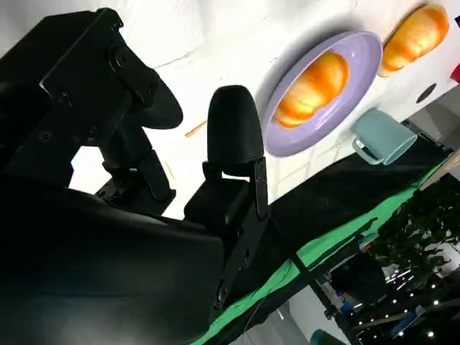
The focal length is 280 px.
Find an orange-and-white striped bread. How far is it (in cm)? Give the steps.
Pixel: (314, 88)
Edge pixels: (279, 124), (344, 59)
Size in pixels = sqrt((344 - 279)**2 + (124 - 59)**2) = 92 px
Physical size ~ 10.3 cm
Depth = focal length * physical size / size in pixels = 280 * 10.3 / 92 = 31.3 cm
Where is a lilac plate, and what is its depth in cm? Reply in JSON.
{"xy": [363, 64], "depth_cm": 38.0}
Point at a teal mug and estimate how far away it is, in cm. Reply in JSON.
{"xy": [380, 138], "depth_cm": 52.2}
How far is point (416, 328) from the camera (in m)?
5.03
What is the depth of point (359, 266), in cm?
271.5
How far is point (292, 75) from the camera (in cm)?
29.8
